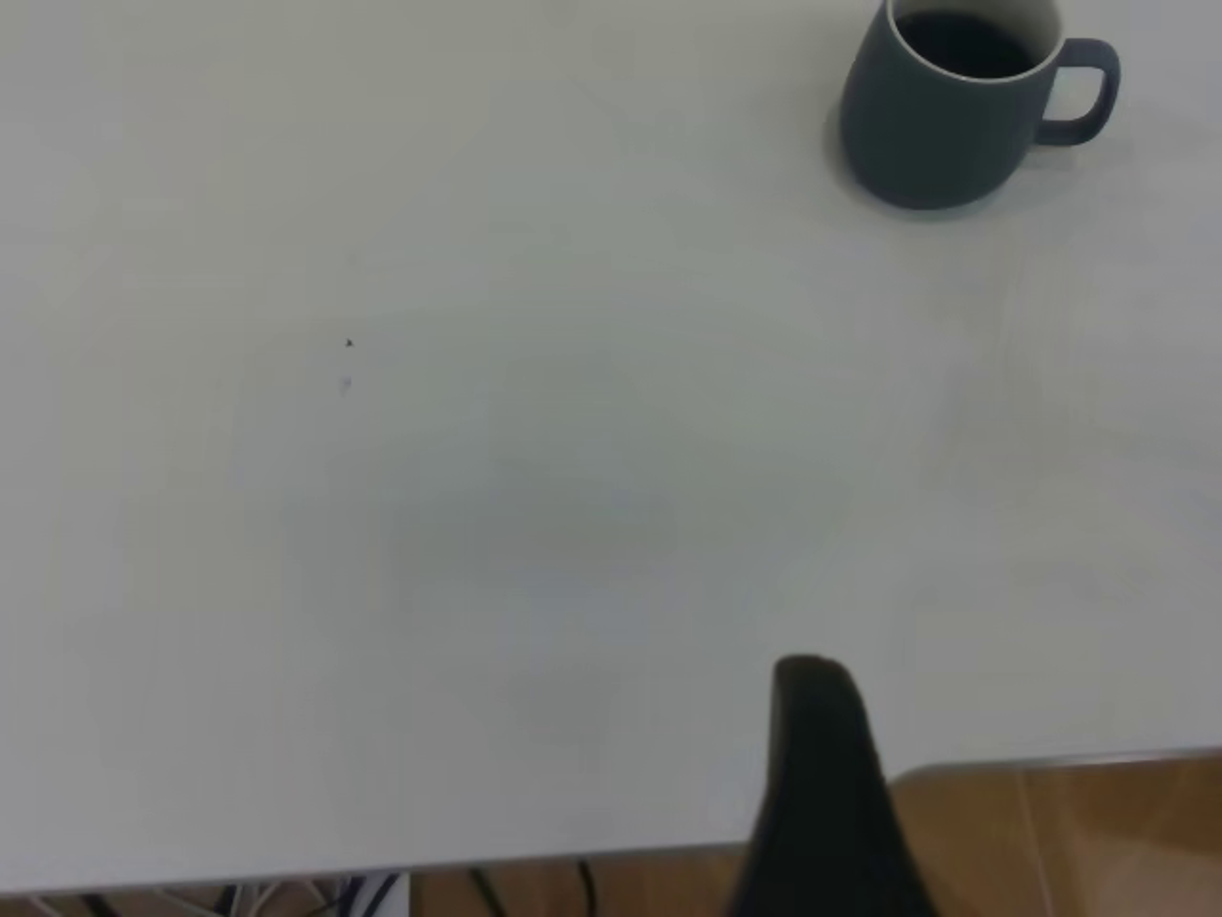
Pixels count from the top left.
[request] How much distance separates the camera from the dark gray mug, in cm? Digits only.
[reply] 53.2
